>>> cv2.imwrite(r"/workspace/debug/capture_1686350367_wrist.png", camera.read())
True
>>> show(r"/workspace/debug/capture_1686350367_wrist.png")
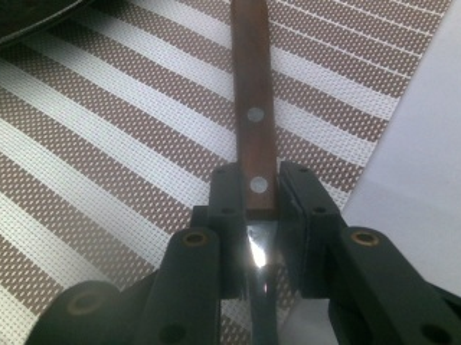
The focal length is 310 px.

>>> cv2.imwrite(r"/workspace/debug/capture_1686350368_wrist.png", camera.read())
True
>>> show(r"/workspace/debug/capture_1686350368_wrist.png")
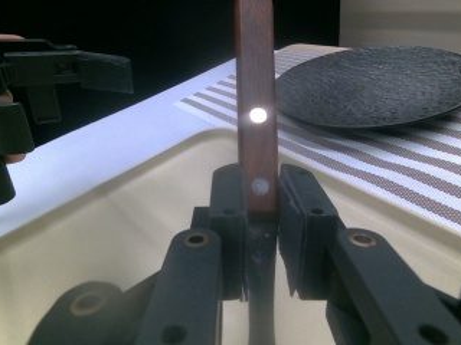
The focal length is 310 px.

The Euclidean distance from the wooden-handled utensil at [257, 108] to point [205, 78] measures 44.5 centimeters.
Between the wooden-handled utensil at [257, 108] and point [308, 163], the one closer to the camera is the wooden-handled utensil at [257, 108].
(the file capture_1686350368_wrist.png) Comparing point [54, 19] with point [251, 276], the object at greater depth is point [54, 19].
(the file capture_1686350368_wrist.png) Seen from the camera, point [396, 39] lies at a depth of 134.1 centimeters.
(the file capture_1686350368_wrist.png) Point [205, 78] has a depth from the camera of 51.4 centimeters.
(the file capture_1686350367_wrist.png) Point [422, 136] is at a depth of 11.5 centimeters.
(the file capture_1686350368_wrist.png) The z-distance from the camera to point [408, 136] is 27.4 centimeters.
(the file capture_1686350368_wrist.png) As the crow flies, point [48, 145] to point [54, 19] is 36.2 centimeters.
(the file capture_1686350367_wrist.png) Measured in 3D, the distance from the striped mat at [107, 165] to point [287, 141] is 6.8 centimeters.
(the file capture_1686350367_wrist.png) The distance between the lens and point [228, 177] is 8.6 centimeters.
